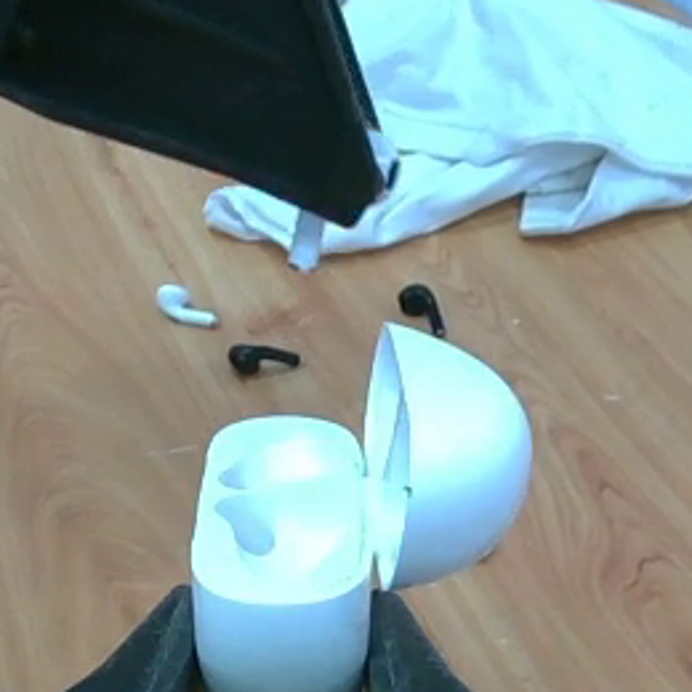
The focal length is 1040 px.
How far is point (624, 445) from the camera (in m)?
0.45
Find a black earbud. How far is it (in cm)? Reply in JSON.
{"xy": [421, 302], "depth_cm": 50.2}
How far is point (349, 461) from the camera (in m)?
0.12
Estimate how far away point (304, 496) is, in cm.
11.7
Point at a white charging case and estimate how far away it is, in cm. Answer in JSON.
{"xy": [307, 512], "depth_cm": 11.6}
